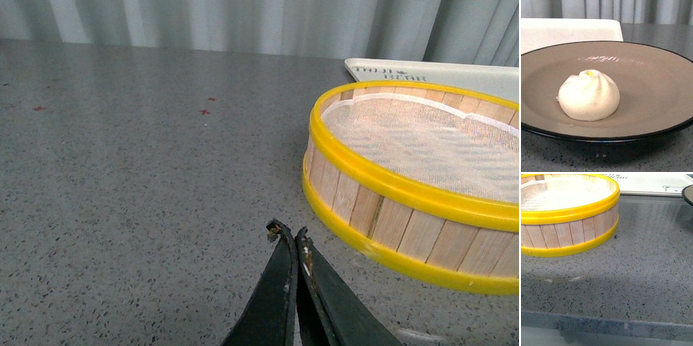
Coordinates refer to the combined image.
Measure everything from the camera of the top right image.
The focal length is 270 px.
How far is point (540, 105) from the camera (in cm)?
27.5
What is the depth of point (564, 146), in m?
0.253
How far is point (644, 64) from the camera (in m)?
0.337
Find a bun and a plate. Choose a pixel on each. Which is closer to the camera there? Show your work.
Bun: pixel (588, 96), depth ≈ 23.3 cm
Plate: pixel (665, 90), depth ≈ 29.5 cm
Depths: 23.3 < 29.5
Closer: bun
